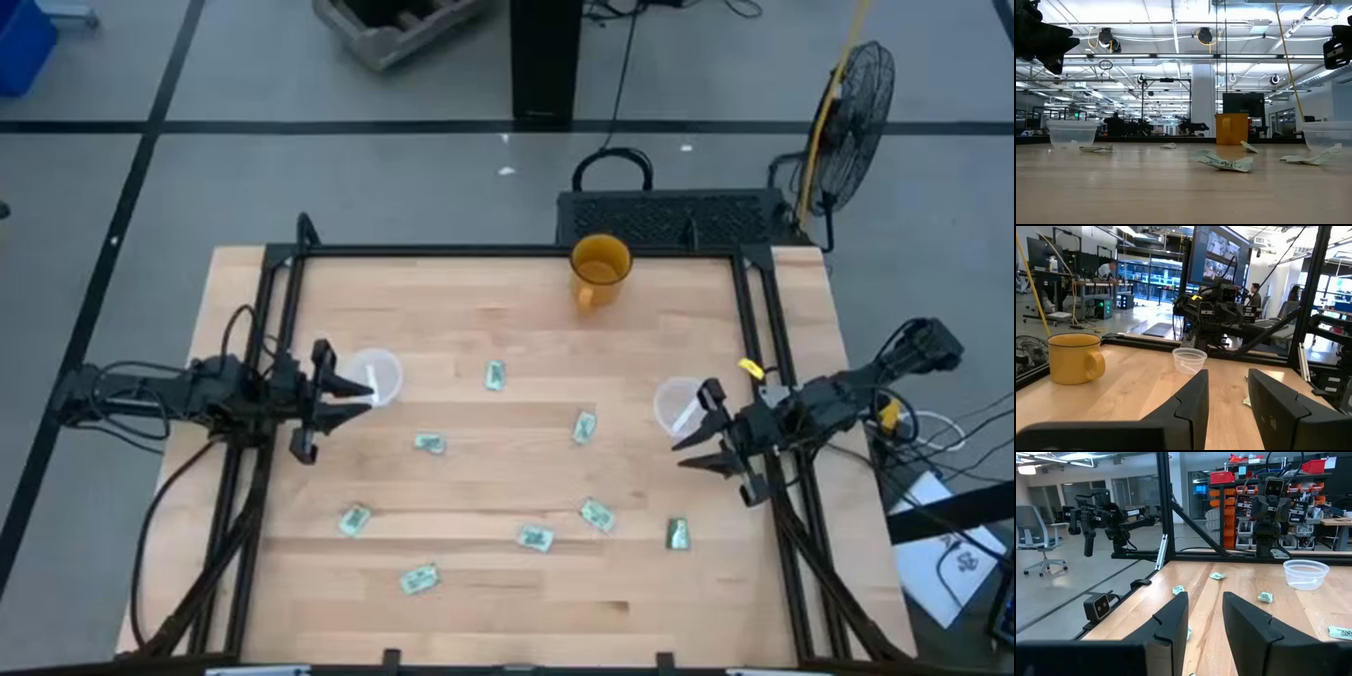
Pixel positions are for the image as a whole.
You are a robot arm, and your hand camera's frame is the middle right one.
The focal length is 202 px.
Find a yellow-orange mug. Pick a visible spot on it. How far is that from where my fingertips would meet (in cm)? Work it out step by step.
Where the fingertips would meet: at (1227, 375), depth ≈ 11.0 cm
Yellow-orange mug: at (1070, 356), depth ≈ 43.1 cm
Ahead = object depth − fingertip depth = 43.1 − 11.0 = 32.1 cm
Right of the fingertips ≈ -30.9 cm
Down from the fingertips ≈ 1.6 cm
Straight-line distance = √(ahead² + right² + down²) = √(32.1² + (-30.9)² + 1.6²) = 44.6 cm
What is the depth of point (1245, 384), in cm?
58.3
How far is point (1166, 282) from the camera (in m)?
5.53
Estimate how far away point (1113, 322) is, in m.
4.84
